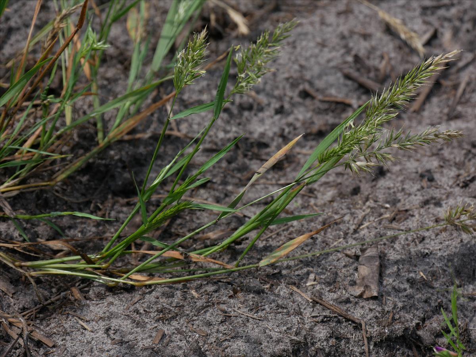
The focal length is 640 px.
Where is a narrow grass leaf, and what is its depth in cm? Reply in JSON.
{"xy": [263, 171], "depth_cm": 25.0}
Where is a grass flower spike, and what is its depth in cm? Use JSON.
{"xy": [383, 114], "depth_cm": 22.9}
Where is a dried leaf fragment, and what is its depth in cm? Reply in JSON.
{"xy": [368, 273], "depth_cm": 27.5}
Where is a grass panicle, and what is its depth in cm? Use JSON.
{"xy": [259, 57], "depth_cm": 24.6}
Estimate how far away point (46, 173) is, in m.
0.310
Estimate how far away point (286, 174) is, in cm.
35.1
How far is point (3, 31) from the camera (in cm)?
35.8
